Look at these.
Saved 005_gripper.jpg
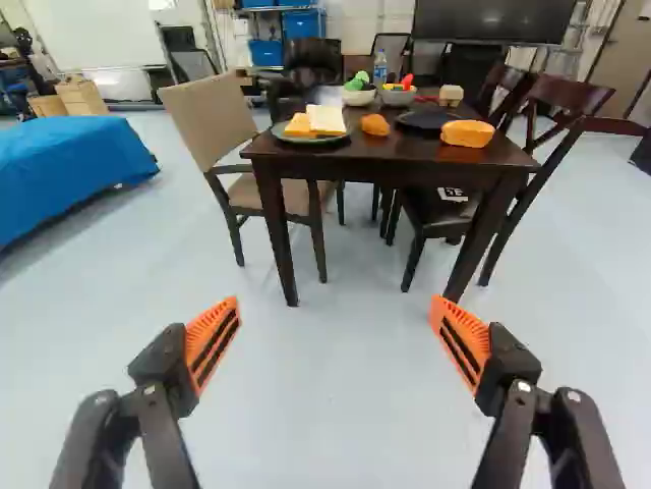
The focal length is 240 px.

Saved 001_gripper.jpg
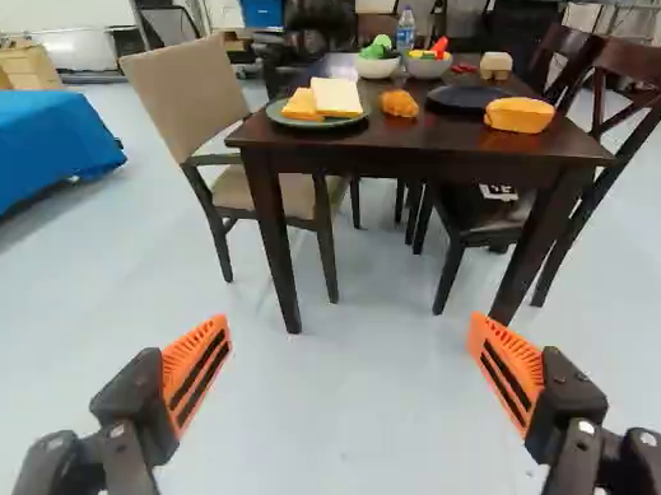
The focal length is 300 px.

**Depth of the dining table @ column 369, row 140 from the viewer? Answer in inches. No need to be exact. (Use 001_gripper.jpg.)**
About 25 inches.

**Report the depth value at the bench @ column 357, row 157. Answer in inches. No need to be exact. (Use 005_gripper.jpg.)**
It's 25 inches away.

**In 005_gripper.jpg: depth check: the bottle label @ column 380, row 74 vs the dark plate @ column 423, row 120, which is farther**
The bottle label, I'd say.

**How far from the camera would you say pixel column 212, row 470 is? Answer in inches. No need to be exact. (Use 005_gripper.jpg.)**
I'd estimate 28 inches.

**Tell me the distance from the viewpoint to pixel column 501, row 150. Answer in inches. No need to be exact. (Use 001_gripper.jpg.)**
Around 23 inches.

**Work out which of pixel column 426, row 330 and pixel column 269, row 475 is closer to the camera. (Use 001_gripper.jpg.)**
Pixel column 269, row 475 is nearer.

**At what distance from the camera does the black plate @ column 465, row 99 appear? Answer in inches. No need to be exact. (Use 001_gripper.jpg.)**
Roughly 33 inches.

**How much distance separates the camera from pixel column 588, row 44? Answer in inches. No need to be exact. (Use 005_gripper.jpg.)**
Around 131 inches.

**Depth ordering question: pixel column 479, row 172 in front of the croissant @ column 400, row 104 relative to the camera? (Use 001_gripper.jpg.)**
Yes.

